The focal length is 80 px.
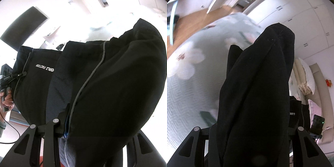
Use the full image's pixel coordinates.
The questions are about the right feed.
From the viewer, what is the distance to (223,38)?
0.417m

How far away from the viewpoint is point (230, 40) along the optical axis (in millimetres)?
452

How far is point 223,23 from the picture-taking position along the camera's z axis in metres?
0.475

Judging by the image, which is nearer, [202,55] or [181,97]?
[181,97]

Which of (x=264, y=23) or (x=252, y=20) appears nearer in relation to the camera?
(x=252, y=20)

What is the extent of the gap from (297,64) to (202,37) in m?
1.630

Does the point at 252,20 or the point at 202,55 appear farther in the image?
the point at 252,20

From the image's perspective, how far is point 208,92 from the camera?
0.266 metres

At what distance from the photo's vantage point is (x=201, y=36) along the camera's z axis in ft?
1.043

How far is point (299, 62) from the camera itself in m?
1.408

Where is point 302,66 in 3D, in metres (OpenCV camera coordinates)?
(1.027, -0.352, 1.327)

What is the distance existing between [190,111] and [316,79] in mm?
2245

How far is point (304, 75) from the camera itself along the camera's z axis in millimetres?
1195

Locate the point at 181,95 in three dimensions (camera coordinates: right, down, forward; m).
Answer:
(-0.231, 0.035, 0.192)

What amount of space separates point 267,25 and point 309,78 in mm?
1562

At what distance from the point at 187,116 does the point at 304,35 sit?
2.598 m

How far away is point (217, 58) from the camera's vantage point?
0.343 m
